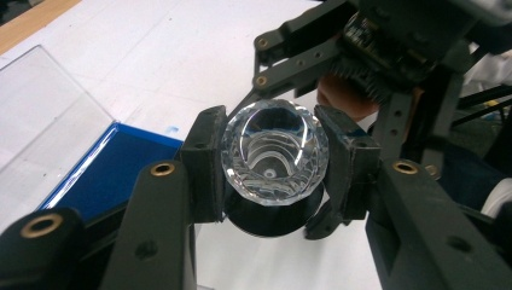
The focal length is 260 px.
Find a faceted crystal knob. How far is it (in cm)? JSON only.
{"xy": [274, 150], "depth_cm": 8.9}
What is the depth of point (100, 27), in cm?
38.5
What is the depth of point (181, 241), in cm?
5.3
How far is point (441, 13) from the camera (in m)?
0.10
